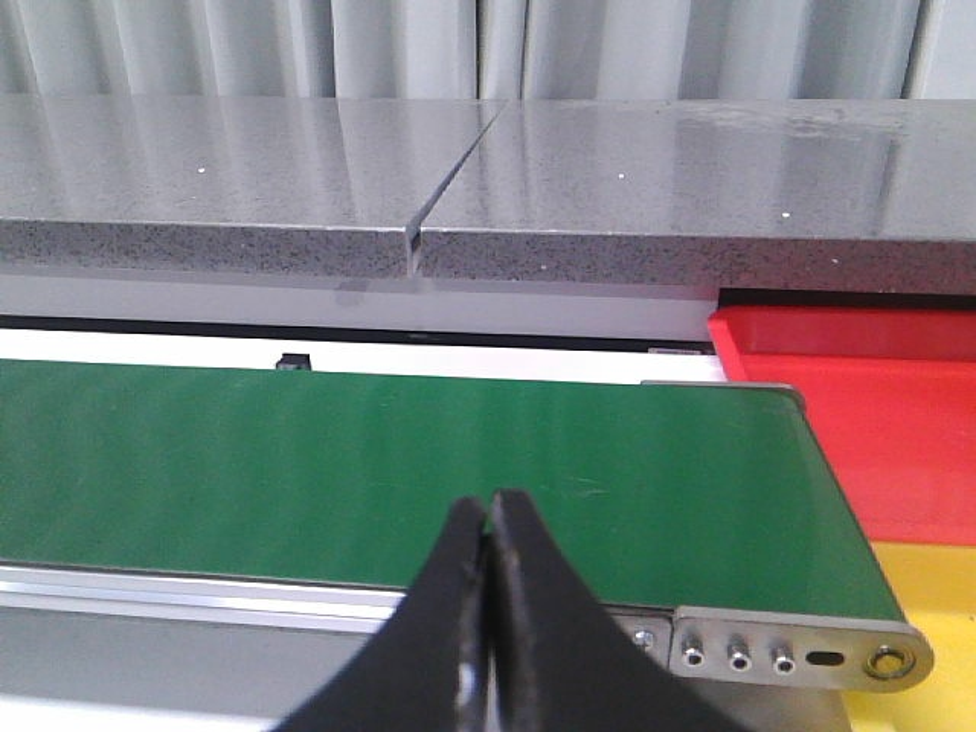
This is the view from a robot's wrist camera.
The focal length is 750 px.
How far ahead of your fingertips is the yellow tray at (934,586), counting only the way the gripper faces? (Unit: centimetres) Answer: 17.7 centimetres
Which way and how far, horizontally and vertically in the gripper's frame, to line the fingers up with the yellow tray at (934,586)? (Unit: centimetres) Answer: right by 19.2 centimetres / down by 14.2 centimetres
